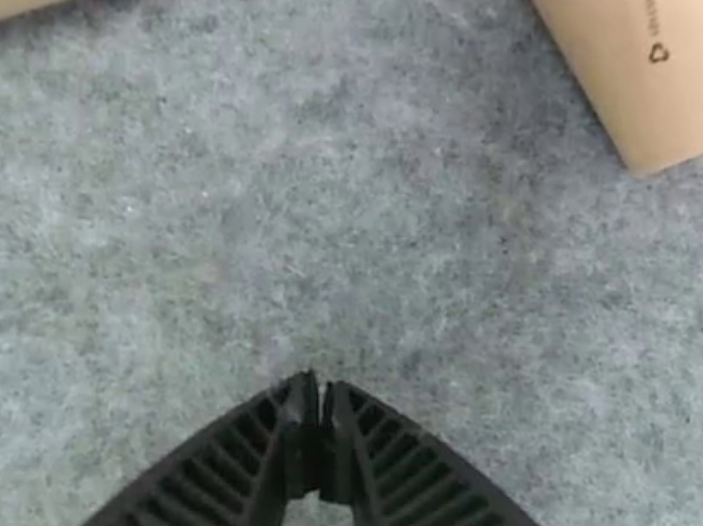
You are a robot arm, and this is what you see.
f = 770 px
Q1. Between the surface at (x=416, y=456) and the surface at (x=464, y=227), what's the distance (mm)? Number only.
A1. 68

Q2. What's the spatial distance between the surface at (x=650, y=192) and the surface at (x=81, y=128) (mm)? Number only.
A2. 124

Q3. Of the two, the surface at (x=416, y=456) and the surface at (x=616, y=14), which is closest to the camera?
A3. surface at (x=416, y=456)

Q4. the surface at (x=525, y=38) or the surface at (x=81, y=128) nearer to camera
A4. surface at (x=81, y=128)

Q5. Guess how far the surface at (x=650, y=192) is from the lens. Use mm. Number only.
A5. 177

